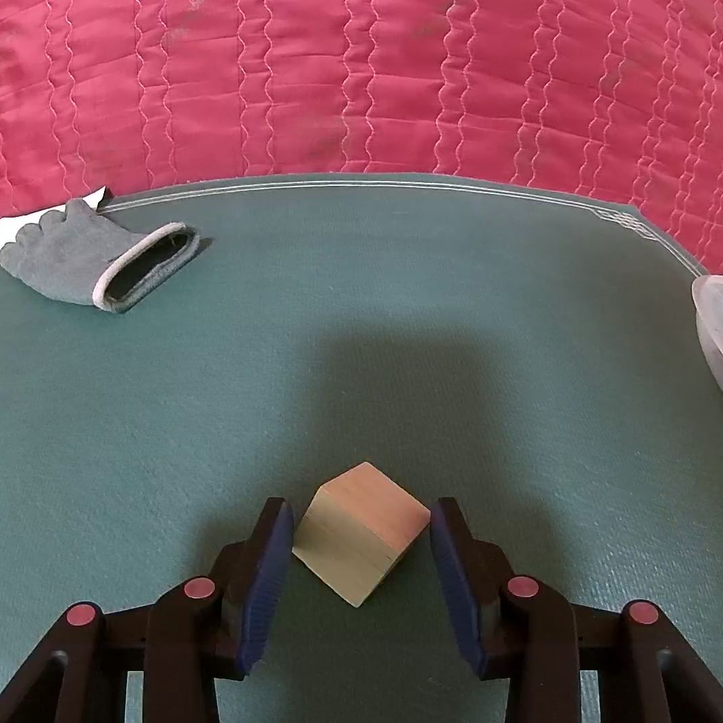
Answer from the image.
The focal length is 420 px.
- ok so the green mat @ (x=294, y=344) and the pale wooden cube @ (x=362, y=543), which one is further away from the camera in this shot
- The green mat.
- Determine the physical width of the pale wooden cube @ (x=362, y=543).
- 3.0 cm.
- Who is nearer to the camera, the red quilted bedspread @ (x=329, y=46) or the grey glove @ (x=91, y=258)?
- The grey glove.
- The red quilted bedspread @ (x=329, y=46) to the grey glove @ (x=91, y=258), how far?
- 29.0 cm.
